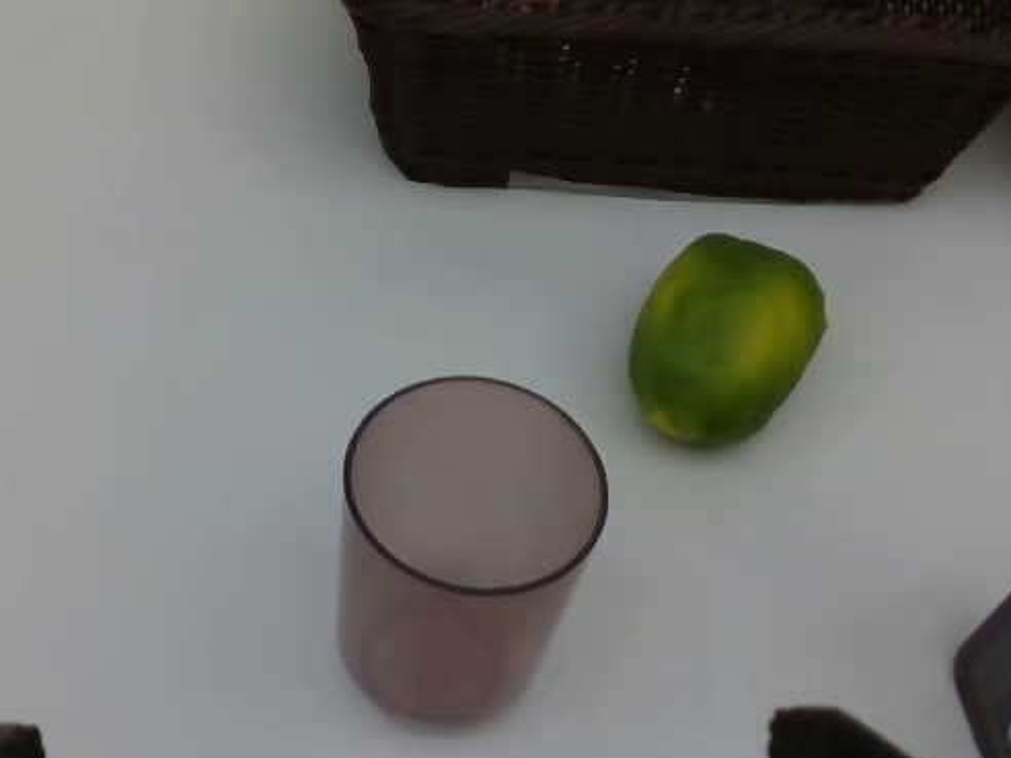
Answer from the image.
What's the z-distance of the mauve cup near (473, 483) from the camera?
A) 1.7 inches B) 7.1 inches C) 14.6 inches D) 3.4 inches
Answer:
C
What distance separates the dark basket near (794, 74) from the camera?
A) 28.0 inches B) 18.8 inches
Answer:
B
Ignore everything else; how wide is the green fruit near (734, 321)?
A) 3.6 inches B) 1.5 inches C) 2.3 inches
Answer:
C
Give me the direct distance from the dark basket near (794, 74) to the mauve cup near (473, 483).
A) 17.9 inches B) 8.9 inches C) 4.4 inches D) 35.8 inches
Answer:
B
